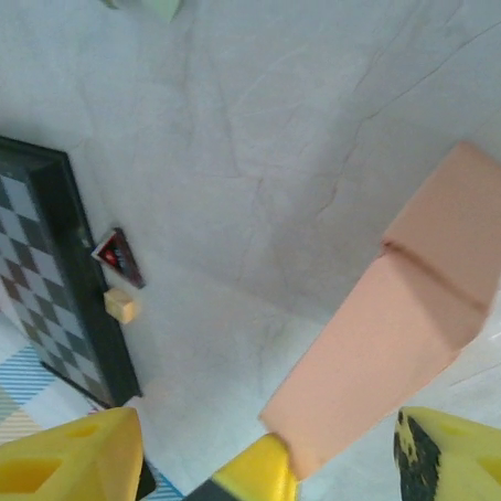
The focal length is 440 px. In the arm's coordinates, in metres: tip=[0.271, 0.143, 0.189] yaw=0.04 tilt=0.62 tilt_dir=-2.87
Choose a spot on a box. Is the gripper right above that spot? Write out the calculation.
Box: at (408, 320)
Going straight down, the gripper lands at: (391, 269)
Offset right in the image ~ 0.009 m
Offset up in the image ~ -0.014 m
Image right, in the arm's axes = (cos(yaw), sin(yaw)) = (cos(0.04), sin(0.04)) = (0.999, 0.040)
Image up, in the arm's axes = (-sin(yaw), cos(yaw)) = (-0.040, 0.999)
Move = offset right * image right + offset up * image up = 0.009 * (0.999, 0.040) + (-0.014) * (-0.040, 0.999) = (0.010, -0.014) m
New position = tip + move = (0.271, 0.143) + (0.010, -0.014) = (0.281, 0.129) m
Length of the move = sqrt(0.010**2 + (-0.014)**2) = 0.017 m
Lined up (within 0.02 m)? 0.017 < 0.02, so yes
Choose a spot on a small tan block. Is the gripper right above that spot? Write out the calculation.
Small tan block: at (120, 306)
Going straight down, the gripper lands at: (391, 269)
Offset right in the image ~ -0.305 m
Offset up in the image ~ -0.214 m
Image right, in the arm's axes = (cos(yaw), sin(yaw)) = (cos(0.04), sin(0.04)) = (0.999, 0.040)
Image up, in the arm's axes = (-sin(yaw), cos(yaw)) = (-0.040, 0.999)
Move = offset right * image right + offset up * image up = -0.305 * (0.999, 0.040) + (-0.214) * (-0.040, 0.999) = (-0.296, -0.226) m
New position = tip + move = (0.271, 0.143) + (-0.296, -0.226) = (-0.025, -0.083) m
Length of the move = sqrt((-0.296)**2 + (-0.226)**2) = 0.372 m
Lined up (within 0.02 m)? 0.372 >= 0.02, so no
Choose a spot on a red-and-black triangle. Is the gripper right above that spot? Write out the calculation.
Red-and-black triangle: at (117, 256)
Going straight down, the gripper lands at: (391, 269)
Offset right in the image ~ -0.294 m
Offset up in the image ~ -0.148 m, after correcting for the viewing angle (in raw pixels, the point is above the landing spot)
Image right, in the arm's axes = (cos(yaw), sin(yaw)) = (cos(0.04), sin(0.04)) = (0.999, 0.040)
Image up, in the arm's axes = (-sin(yaw), cos(yaw)) = (-0.040, 0.999)
Move = offset right * image right + offset up * image up = -0.294 * (0.999, 0.040) + (-0.148) * (-0.040, 0.999) = (-0.288, -0.160) m
New position = tip + move = (0.271, 0.143) + (-0.288, -0.160) = (-0.017, -0.017) m
Length of the move = sqrt((-0.288)**2 + (-0.160)**2) = 0.329 m
Lined up (within 0.02 m)? 0.329 >= 0.02, so no
